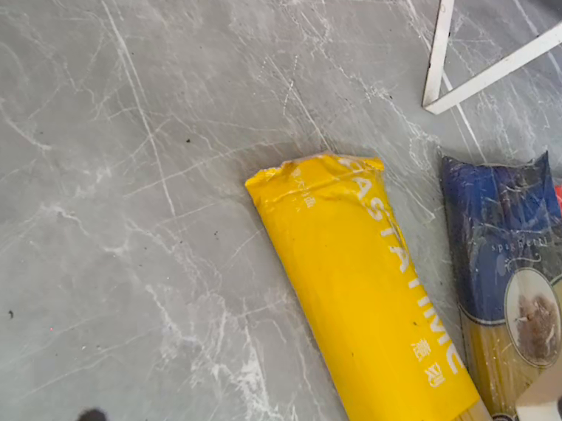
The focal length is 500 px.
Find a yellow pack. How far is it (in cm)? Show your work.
Pixel: (405, 387)
Edges: (308, 322), (416, 274)
Size in the image = sqrt((416 - 308)**2 + (322 - 274)**2) = 118 px
Actual size ~ 6.2 cm
Distance = focal length * actual size / size in the image = 500 * 6.2 / 118 = 26.3 cm
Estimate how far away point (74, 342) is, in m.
0.231
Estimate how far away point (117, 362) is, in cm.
23.7
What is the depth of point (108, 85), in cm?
26.7
